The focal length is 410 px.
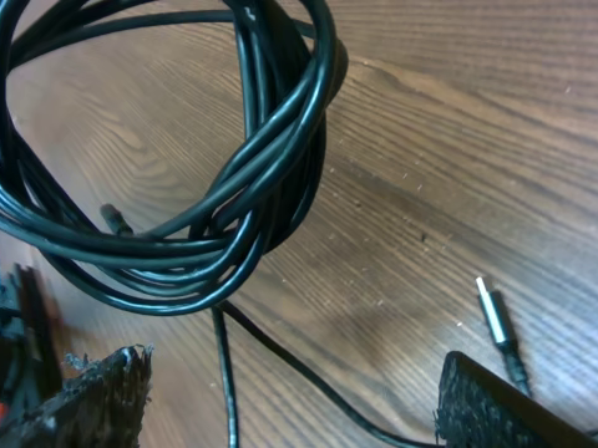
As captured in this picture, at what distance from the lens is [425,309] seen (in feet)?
0.673

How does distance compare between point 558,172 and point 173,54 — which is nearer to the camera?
point 558,172

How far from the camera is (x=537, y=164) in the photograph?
20.0cm

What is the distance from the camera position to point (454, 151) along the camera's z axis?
0.229 metres

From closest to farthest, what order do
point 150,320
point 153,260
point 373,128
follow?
point 153,260 → point 373,128 → point 150,320

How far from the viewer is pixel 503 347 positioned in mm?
178

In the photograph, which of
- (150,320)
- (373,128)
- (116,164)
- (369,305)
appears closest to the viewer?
(369,305)

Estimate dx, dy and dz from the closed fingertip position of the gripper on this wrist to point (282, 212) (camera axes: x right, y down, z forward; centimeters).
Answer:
(-0.5, -3.8, 2.0)

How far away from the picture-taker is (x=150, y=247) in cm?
11.0

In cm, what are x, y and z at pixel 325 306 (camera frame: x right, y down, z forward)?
(1.6, 4.9, 23.8)

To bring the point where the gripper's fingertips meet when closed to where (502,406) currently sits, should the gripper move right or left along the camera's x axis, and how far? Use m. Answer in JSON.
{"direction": "right", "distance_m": 0.035}

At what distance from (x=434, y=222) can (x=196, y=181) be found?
8.65 inches

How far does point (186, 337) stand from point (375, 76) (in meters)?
0.231

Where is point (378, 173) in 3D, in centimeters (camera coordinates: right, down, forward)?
(4.9, -3.2, 25.2)

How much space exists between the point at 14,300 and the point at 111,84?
1.029ft

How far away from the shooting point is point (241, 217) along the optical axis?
10.7 cm

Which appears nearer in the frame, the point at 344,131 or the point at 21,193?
the point at 21,193

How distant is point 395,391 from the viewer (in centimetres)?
19.9

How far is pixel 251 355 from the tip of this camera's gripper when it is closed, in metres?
0.170

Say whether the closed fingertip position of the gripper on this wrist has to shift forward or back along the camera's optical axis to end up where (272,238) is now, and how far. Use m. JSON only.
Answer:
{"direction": "forward", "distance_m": 0.022}

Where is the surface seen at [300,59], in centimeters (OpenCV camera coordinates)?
(0.0, -4.3, 10.5)

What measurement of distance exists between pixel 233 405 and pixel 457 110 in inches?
8.79

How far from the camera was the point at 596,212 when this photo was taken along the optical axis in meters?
0.179

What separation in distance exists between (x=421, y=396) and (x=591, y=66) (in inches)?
7.32

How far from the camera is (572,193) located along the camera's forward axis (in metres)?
0.186

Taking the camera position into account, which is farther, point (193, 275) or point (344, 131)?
point (344, 131)

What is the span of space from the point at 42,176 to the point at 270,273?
0.169 meters
